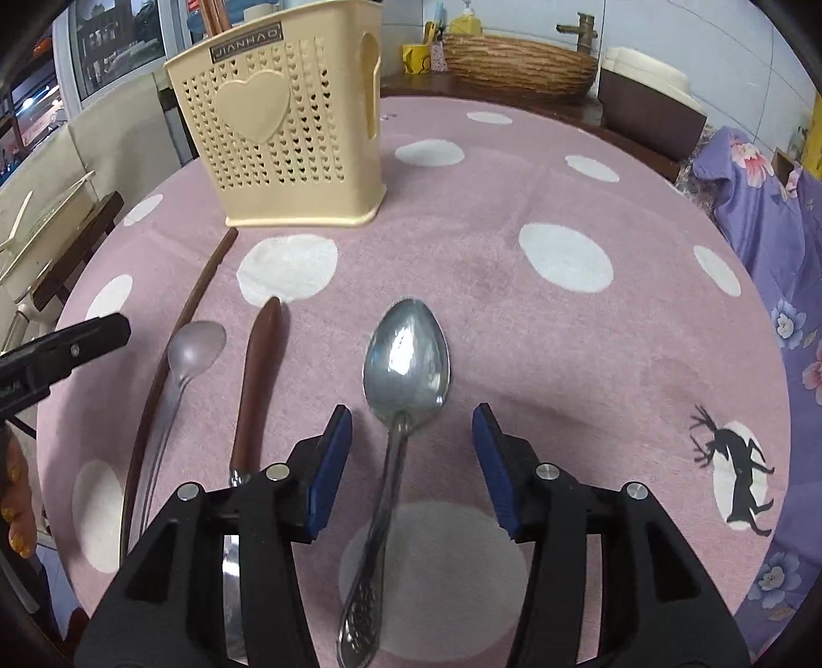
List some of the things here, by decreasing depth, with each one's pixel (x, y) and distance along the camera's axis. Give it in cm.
metal spoon: [192, 350]; 14.8 cm
knife with brown handle: [265, 349]; 14.2 cm
metal spoon: [407, 375]; 12.1 cm

